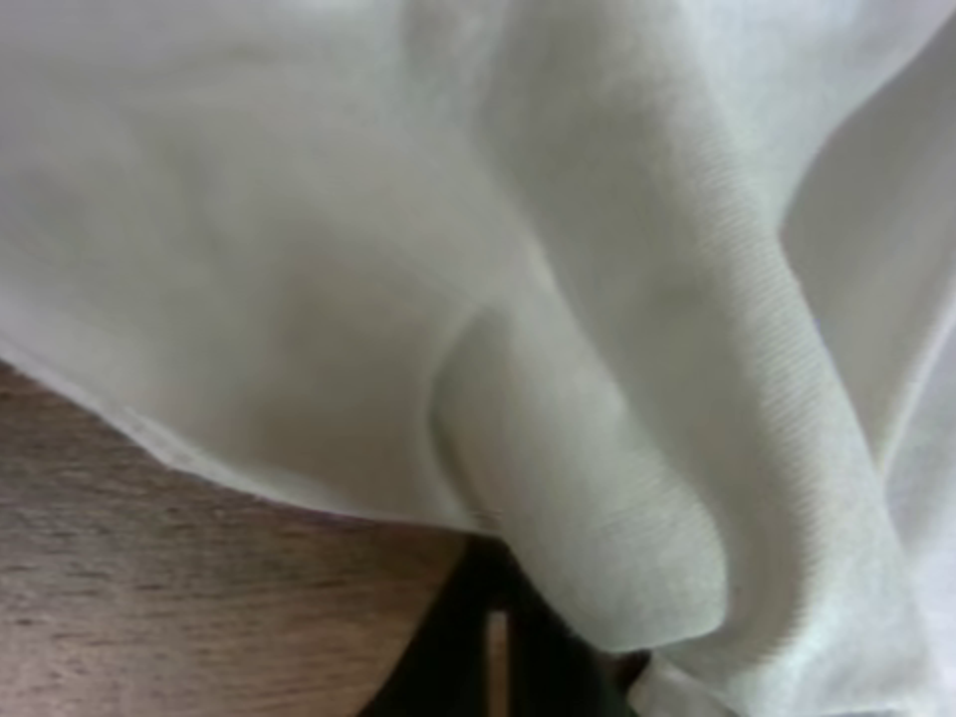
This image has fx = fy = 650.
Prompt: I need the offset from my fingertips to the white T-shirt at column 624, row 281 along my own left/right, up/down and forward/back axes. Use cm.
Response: 2 right; 4 up; 1 forward

